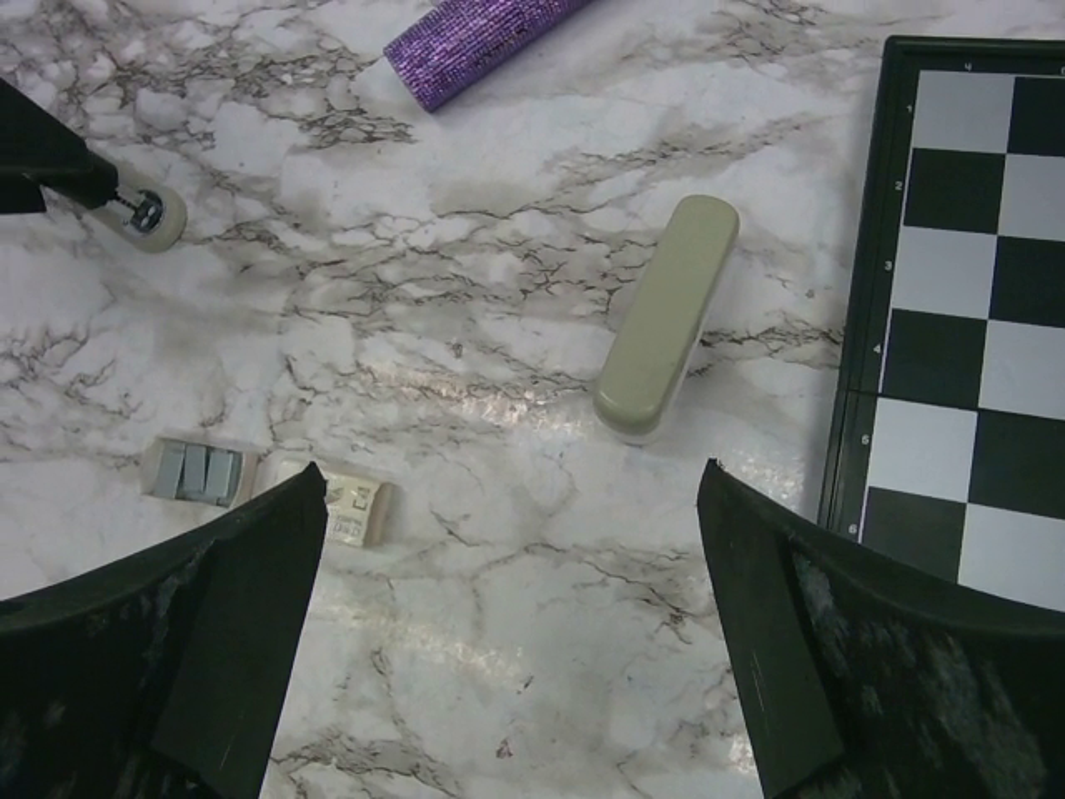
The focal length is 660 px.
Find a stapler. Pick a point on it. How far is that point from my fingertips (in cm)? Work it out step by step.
Where the fingertips would meet: at (510, 489), depth ~ 14.9 cm
Stapler: at (666, 317), depth ~ 25.6 cm
Forward = object depth - fingertip depth = 25.6 - 14.9 = 10.7 cm
Right of the fingertips ~ 5.7 cm
Down from the fingertips ~ -5.3 cm
Distance = sqrt(forward**2 + right**2 + down**2) = sqrt(10.7**2 + 5.7**2 + (-5.3)**2) = 13.2 cm
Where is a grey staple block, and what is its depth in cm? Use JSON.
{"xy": [200, 473], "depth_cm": 32.4}
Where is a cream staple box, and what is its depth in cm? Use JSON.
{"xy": [351, 505], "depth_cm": 30.1}
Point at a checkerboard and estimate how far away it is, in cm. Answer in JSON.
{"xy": [972, 283], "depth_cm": 25.8}
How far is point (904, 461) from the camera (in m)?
0.253
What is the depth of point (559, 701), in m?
0.284
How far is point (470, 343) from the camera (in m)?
0.319
